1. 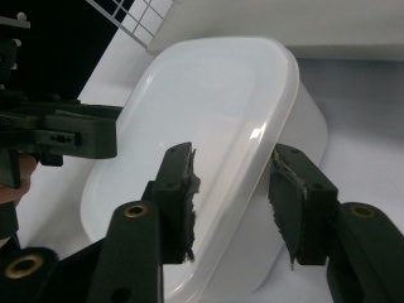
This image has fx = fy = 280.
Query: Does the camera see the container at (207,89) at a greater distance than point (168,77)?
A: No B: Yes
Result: A
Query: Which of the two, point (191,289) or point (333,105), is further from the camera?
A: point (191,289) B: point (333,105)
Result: B
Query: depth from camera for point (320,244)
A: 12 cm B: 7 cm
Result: B
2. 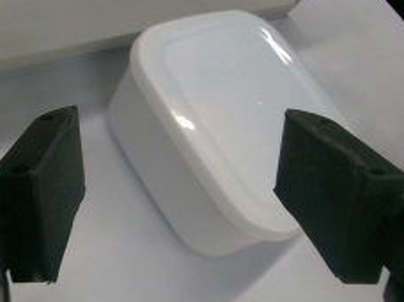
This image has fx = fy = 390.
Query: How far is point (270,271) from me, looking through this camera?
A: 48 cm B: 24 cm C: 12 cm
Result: B
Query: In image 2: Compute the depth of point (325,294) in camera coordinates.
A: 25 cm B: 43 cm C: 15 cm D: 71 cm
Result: A
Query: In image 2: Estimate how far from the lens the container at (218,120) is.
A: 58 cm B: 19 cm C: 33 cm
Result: B
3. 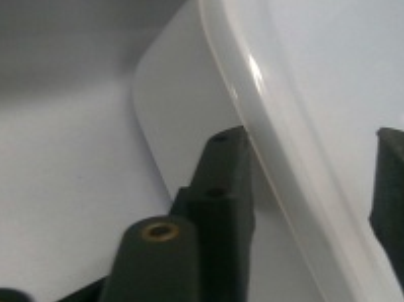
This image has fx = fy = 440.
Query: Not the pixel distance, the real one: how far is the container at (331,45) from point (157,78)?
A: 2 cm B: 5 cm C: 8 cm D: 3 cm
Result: B
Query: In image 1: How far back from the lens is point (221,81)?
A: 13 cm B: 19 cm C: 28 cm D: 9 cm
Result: A
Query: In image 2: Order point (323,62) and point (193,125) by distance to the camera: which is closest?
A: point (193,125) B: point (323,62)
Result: A
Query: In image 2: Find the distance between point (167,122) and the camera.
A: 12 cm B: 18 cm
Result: B
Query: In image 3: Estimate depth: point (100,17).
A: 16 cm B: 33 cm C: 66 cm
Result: A
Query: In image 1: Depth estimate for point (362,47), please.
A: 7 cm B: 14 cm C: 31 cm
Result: B
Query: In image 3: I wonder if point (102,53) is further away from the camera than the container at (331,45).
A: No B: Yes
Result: B
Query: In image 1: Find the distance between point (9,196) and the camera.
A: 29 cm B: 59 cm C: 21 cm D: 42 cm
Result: C
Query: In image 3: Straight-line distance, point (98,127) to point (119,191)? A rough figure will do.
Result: 2 cm
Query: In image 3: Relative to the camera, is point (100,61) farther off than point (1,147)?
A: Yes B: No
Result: A
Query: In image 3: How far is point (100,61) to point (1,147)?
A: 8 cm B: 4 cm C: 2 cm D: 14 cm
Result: B
